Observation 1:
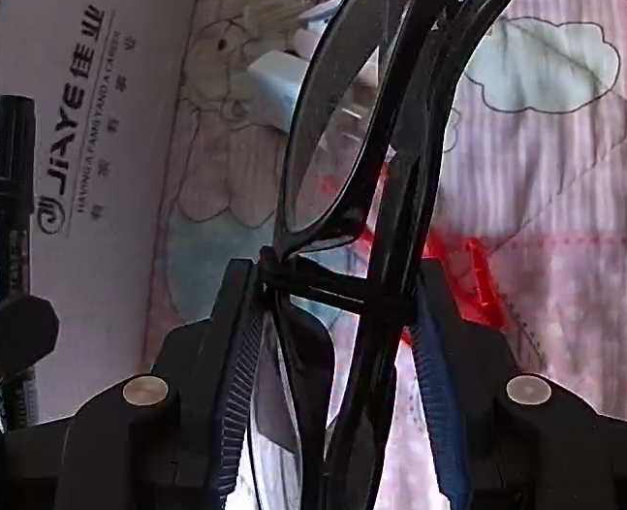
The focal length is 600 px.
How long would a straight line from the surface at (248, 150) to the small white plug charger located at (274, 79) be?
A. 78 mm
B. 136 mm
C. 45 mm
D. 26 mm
C.
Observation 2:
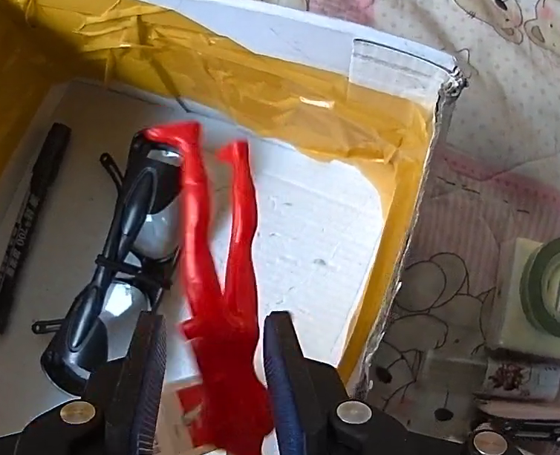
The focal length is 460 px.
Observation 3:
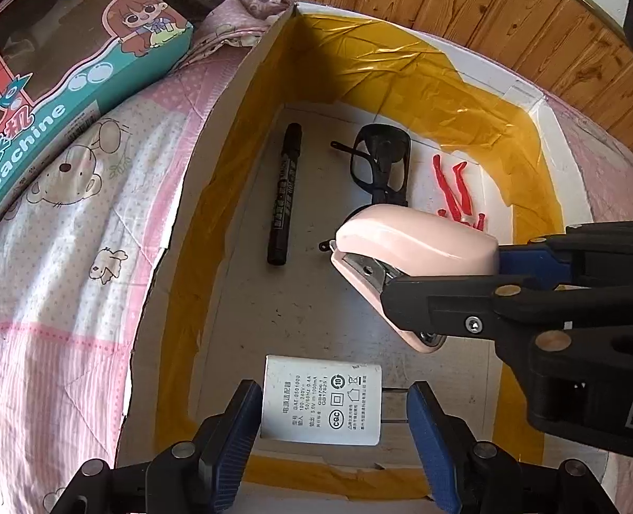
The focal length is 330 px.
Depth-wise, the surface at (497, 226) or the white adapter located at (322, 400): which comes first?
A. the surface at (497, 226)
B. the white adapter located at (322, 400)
B.
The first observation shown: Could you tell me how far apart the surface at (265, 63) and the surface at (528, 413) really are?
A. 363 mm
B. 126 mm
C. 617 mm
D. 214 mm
D.
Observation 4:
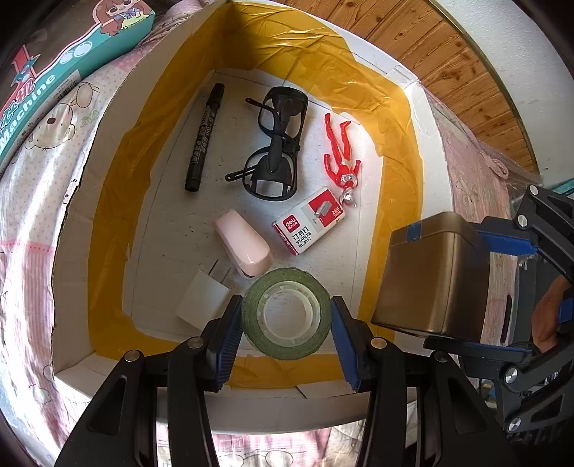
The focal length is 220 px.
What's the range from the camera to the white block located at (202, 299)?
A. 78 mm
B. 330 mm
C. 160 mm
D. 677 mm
C.
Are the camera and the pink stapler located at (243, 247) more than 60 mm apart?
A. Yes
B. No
A.
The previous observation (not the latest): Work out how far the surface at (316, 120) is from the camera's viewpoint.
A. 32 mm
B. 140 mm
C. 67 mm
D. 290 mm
D.
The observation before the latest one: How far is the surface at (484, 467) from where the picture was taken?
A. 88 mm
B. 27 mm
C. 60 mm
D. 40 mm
C.
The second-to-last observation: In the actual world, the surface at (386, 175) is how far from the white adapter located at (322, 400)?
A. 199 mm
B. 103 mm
A.
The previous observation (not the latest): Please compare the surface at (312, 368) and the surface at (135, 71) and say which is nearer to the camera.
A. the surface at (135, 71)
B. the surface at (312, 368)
B.
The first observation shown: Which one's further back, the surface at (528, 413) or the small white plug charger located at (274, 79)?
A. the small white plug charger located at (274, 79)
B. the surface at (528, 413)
A.
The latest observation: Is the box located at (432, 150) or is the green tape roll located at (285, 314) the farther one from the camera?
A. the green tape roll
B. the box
B.
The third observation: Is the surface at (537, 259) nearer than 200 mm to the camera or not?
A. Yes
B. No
A.
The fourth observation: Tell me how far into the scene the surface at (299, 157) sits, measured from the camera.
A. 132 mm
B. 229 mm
B.
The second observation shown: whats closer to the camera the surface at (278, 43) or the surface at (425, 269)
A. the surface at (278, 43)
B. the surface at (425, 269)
A.
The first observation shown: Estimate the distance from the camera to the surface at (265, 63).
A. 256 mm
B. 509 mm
A.
